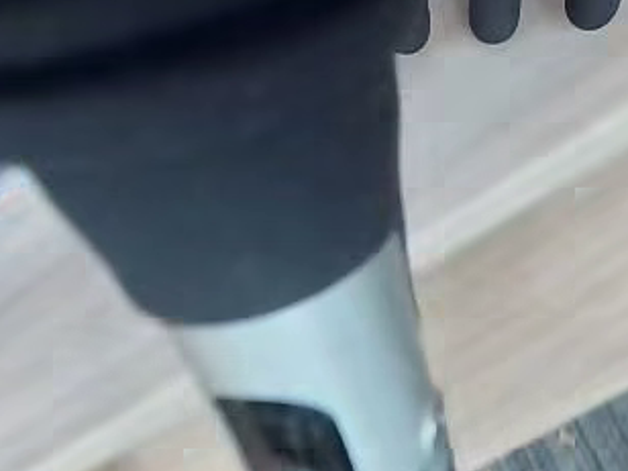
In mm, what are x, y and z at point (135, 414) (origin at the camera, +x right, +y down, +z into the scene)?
(-46, 47, 182)

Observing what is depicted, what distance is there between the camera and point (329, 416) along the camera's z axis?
6.9 centimetres

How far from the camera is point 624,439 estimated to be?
1.619 ft

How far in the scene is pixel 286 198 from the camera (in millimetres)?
53

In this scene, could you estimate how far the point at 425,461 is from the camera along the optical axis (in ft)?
0.263

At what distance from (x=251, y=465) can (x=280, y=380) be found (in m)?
0.018

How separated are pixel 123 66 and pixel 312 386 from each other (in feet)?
0.122

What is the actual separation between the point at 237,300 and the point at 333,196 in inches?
0.54

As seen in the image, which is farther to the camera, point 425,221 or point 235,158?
point 425,221

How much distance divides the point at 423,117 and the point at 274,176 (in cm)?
10.5

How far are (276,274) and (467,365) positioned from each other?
1.641ft

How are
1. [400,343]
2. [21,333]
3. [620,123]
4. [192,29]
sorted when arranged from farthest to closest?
1. [21,333]
2. [620,123]
3. [400,343]
4. [192,29]

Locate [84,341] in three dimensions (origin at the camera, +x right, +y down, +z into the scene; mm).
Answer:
(-66, 30, 201)

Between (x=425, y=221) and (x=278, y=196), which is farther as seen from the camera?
(x=425, y=221)

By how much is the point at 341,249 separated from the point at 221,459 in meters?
0.632

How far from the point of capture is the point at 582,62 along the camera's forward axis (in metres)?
0.128

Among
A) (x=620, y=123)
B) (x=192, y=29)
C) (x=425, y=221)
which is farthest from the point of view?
(x=425, y=221)

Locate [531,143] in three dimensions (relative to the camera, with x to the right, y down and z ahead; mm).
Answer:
(48, -20, 130)

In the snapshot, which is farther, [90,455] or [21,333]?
[21,333]

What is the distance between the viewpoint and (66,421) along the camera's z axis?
0.639ft

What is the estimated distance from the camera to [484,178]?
13.4cm

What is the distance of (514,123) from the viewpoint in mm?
134

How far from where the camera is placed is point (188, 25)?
4.3cm
